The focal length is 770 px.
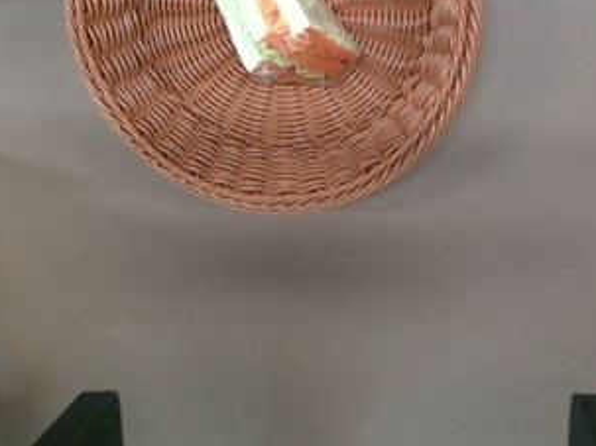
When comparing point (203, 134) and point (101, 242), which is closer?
point (203, 134)

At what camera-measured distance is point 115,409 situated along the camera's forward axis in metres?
0.161

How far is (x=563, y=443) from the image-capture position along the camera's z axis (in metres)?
0.671

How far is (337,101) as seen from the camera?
586mm

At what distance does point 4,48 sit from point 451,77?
353 mm

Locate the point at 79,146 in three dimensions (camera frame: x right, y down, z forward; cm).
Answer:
(-17.4, -6.3, 64.5)

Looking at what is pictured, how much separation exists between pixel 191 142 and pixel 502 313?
292 mm

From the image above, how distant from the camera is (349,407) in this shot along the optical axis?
0.690 metres

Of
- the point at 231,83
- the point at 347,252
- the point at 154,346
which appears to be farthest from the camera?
the point at 154,346

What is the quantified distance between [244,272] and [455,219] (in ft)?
0.599

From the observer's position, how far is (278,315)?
26.37 inches

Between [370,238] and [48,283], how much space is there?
280 mm

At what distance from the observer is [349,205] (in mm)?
627

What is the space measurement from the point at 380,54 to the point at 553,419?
14.08 inches

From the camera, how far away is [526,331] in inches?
25.22

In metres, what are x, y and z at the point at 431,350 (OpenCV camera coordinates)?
(0.117, 0.110, 0.660)

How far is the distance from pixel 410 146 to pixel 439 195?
3.21 inches

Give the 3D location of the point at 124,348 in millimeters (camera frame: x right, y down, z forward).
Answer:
(-147, 108, 703)

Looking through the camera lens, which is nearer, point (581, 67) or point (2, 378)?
point (581, 67)

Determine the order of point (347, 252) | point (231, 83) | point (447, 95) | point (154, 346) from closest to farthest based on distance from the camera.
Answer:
point (447, 95) → point (231, 83) → point (347, 252) → point (154, 346)

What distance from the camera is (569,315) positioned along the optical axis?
0.630 m

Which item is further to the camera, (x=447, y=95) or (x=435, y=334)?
(x=435, y=334)

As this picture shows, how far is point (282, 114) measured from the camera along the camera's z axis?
1.959ft
